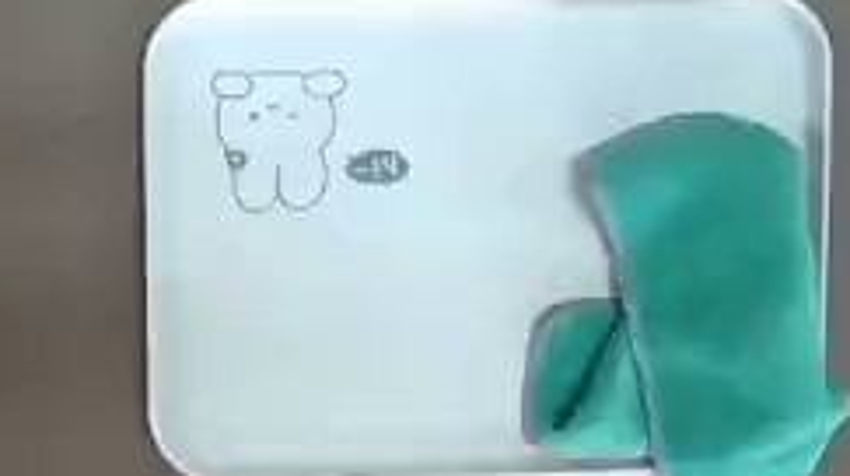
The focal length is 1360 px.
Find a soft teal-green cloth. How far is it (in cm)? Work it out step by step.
Position in the image: (701, 376)
Opposite edges: (538, 346), (820, 294)
Span in the image = √((820 - 538)² + (346 - 294)²) = 287 px
True span ≈ 12.2 cm
Depth = focal length · true span / span in the image = 1360 · 12.2 / 287 = 57.8 cm
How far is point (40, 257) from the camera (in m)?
0.60
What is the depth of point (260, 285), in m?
0.61
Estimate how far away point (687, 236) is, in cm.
58.7
